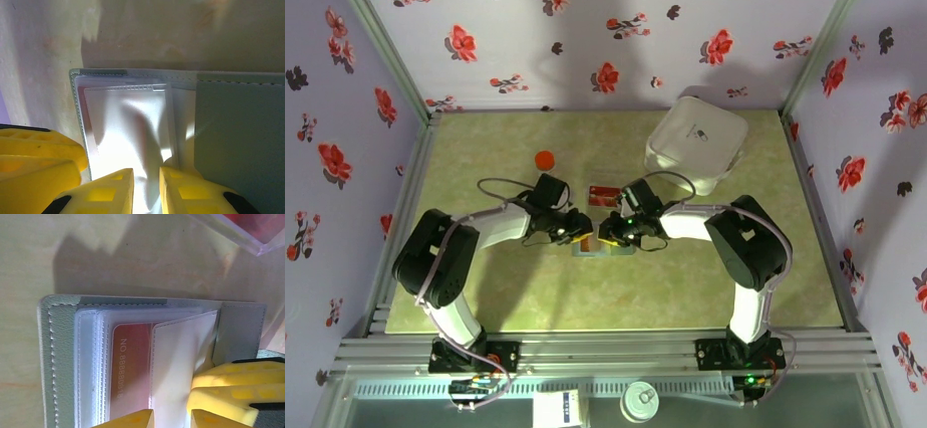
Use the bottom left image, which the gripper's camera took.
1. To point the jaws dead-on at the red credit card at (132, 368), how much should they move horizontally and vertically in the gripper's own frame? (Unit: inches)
0.7 in to the left, 0.6 in up
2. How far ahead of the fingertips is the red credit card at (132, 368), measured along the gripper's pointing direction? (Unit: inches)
0.3 in
